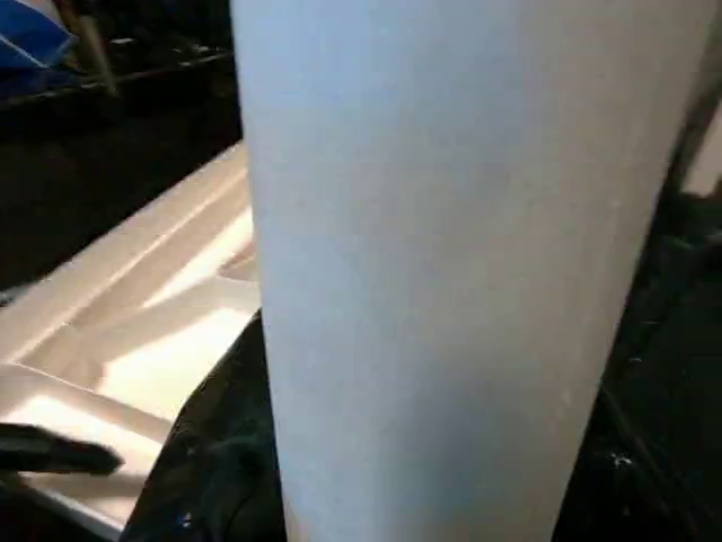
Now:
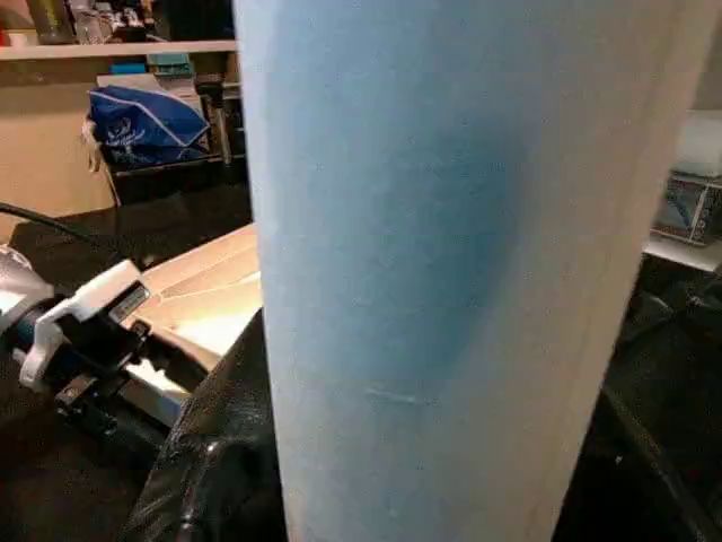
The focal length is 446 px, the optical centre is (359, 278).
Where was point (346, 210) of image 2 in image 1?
out of view
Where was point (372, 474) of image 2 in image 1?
out of view
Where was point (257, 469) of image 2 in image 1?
on the gripper
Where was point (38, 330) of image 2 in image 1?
out of view
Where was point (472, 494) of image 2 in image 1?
out of view
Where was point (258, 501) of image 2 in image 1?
on the gripper
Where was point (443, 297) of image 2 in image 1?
out of view
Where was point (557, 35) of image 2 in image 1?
out of view
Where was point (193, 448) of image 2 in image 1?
on the gripper
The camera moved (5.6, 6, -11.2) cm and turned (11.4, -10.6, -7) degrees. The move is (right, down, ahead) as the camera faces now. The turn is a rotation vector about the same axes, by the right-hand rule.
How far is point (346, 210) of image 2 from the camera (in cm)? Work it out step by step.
Same point in image 1: out of view, so can't triangulate
Estimated depth ~ 4.8 cm
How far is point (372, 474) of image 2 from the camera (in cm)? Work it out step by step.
Same point in image 1: out of view, so can't triangulate
Estimated depth ~ 6.1 cm
